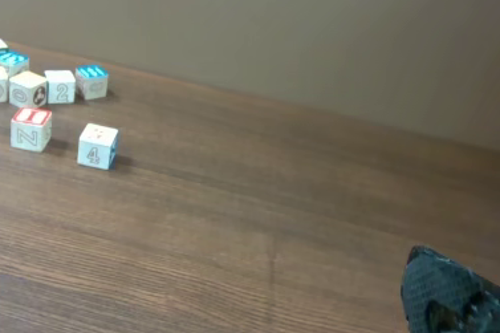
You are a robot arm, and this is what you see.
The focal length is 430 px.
In the approach direction, what's the distance between the fingertips and the cube seen at x=98, y=138, in centimetres?

~27.8cm

Horizontal alignment with the cube seen at x=98, y=138 requires moving which way, left or right?

left

